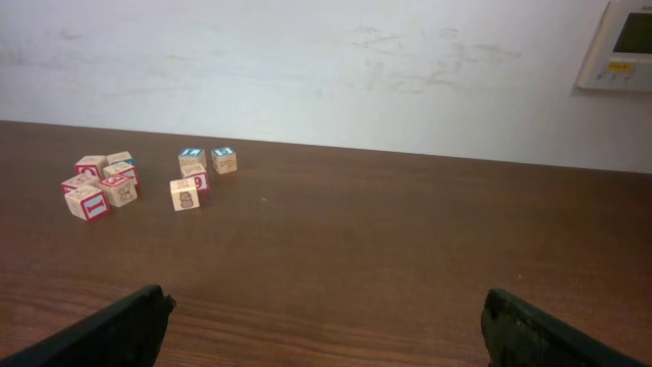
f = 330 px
<question>If I drew a straight line from pixel (491, 252) to the wall control panel at (623, 46), how long would it be? Tell me briefly.</question>
<answer>Just about 40.9 centimeters.</answer>
<question>Looking at this photo, what's the depth of pixel (571, 343)? Answer in a sentence.</question>
<answer>It's about 6.3 centimeters away.</answer>
<question>Which is the closer of the two, pixel (273, 87) or pixel (247, 314)? Answer in a sentence.</question>
<answer>Pixel (247, 314) is closer.</answer>
<question>In this picture, how far from the camera is the wall control panel at (623, 46)? Tell me briefly.</question>
<answer>About 50.1 centimeters.</answer>
<question>Find the distance between pixel (323, 311) and the camera. Answer in a sentence.</question>
<answer>It's 30.1 centimeters away.</answer>
<question>How far does the camera sit from pixel (132, 122)? Tell me briefly.</question>
<answer>Estimated at 66.1 centimeters.</answer>
<question>In this picture, how far from the camera is pixel (209, 106)? Tell me briefly.</question>
<answer>Approximately 62.5 centimeters.</answer>
<question>How far is pixel (491, 252) from me, looking through this camera? Tell me briefly.</question>
<answer>Depth: 38.4 centimeters.</answer>
